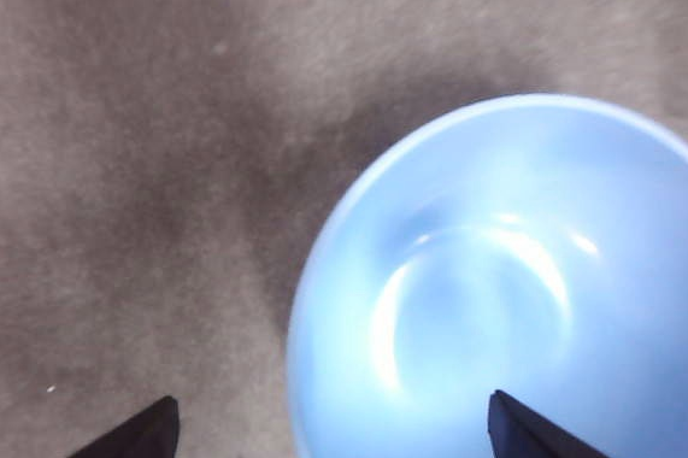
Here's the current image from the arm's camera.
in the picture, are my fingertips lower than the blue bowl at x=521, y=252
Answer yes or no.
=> yes
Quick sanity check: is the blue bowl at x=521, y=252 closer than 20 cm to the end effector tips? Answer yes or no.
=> yes
